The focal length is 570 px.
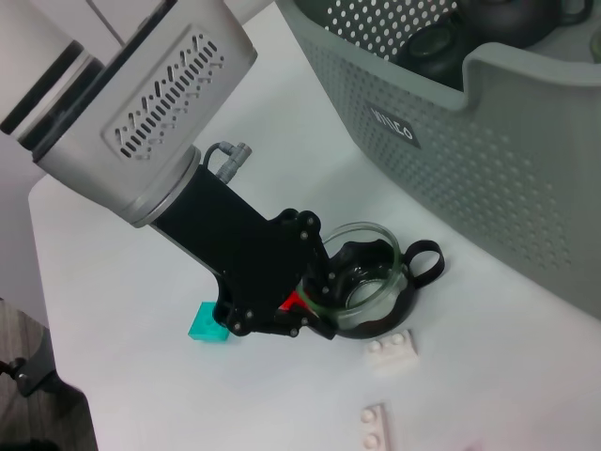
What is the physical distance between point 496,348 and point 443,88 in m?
0.171

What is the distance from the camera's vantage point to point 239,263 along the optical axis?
1.049 ft

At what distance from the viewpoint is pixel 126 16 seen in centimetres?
76.9

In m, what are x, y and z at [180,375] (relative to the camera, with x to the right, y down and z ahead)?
(-0.102, 0.120, 0.464)

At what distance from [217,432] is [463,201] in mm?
238

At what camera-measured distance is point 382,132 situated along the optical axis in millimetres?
401

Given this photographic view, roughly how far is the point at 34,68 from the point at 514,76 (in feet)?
0.632

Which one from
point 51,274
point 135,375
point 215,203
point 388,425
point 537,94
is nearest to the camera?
point 537,94

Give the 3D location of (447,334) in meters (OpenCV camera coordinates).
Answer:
(0.093, 0.069, 0.375)

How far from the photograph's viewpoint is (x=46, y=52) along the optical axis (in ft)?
0.796

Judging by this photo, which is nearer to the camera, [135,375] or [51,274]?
[135,375]

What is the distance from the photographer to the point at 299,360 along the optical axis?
0.418 m

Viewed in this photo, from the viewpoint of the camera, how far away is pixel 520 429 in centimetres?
31.8

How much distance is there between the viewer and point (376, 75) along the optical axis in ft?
1.027

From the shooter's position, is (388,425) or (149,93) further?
(388,425)

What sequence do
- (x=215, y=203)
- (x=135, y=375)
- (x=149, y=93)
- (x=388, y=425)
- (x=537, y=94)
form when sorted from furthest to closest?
(x=135, y=375)
(x=388, y=425)
(x=215, y=203)
(x=149, y=93)
(x=537, y=94)

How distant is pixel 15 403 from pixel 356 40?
67.81 inches

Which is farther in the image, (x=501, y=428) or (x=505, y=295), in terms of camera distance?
(x=505, y=295)

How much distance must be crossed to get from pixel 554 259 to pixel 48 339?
169.8cm

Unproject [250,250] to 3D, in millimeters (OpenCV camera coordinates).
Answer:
(-32, 13, 320)

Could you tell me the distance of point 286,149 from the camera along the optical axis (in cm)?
59.0

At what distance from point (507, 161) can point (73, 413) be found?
1.641 meters

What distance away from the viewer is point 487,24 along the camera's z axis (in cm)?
49.7
